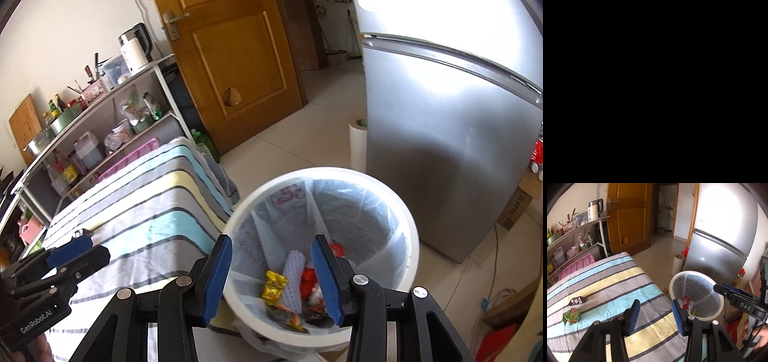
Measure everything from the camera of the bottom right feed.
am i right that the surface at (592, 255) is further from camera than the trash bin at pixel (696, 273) yes
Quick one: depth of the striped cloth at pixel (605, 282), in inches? 9.6
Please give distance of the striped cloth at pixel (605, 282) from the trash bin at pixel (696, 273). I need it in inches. 15.4
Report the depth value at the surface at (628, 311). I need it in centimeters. 8.7
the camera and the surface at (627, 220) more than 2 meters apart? no
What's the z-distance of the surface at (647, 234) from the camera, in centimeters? 140.4
